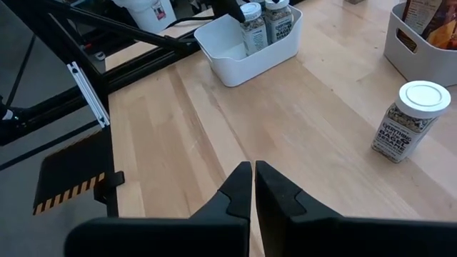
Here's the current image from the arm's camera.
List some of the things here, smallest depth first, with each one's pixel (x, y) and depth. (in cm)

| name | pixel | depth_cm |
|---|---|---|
| seasoning jar | [418, 105] | 23.9 |
| white plastic bin | [430, 63] | 32.7 |
| white plastic bin | [221, 40] | 53.5 |
| white bucket | [151, 16] | 202.0 |

